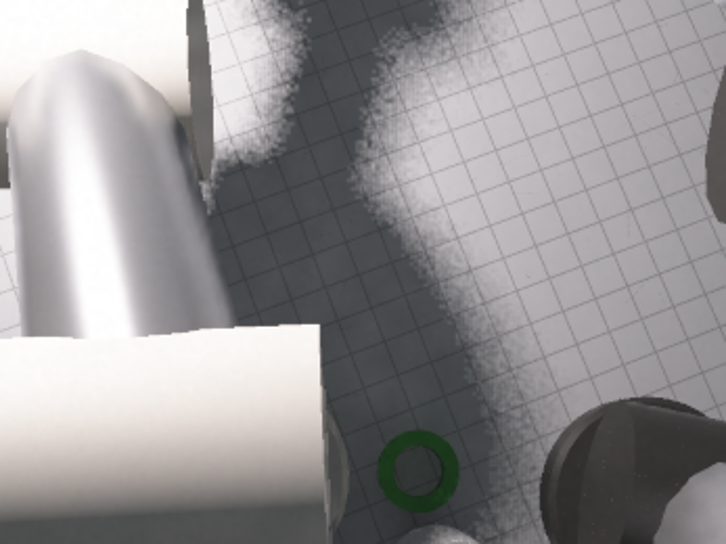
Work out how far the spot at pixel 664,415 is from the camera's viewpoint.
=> 511 millimeters
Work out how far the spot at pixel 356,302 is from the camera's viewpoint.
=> 655 millimeters
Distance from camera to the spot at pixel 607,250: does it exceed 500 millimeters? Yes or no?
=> yes
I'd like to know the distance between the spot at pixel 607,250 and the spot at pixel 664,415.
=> 179 millimeters
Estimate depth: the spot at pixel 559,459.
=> 609 millimeters
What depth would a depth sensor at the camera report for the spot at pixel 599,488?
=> 536 millimeters
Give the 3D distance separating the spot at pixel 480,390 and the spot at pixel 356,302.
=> 99 millimeters
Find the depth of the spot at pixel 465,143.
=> 676 millimeters
